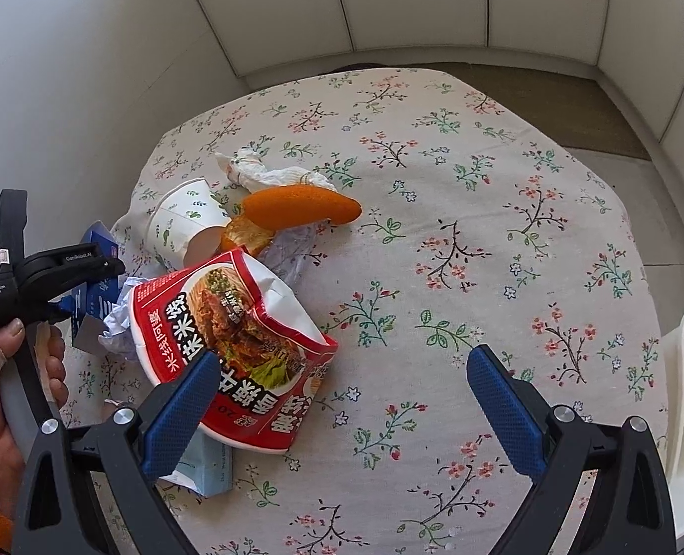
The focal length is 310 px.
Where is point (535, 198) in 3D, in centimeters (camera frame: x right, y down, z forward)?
(16.1, -6.4, 21.2)

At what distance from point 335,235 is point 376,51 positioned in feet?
2.662

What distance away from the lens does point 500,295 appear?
19.2 centimetres

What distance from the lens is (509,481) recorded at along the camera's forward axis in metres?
0.140

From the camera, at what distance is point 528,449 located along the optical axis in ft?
0.198

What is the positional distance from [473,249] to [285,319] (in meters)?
0.142

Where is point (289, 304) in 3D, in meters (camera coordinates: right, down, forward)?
(-0.028, 0.014, 0.162)

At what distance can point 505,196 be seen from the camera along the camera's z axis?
0.218 meters

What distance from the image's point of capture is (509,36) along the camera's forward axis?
575 mm

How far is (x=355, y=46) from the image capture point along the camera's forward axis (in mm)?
709

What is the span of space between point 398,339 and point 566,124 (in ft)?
2.549

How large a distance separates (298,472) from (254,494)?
0.130 feet

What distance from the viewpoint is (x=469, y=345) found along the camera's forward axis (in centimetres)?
18.4

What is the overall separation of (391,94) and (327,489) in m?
0.380

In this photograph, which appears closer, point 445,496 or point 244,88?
point 445,496

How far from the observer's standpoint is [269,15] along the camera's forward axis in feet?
2.004

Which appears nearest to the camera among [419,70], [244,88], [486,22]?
[419,70]

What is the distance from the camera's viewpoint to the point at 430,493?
149 millimetres

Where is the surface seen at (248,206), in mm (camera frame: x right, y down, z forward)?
(-62, -47, 195)

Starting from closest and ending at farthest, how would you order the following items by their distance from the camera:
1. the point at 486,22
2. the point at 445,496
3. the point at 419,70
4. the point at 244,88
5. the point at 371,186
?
the point at 445,496, the point at 371,186, the point at 419,70, the point at 486,22, the point at 244,88

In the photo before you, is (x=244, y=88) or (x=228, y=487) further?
(x=244, y=88)

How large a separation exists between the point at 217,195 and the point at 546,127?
74.6 cm

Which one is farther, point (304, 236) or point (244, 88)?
point (244, 88)
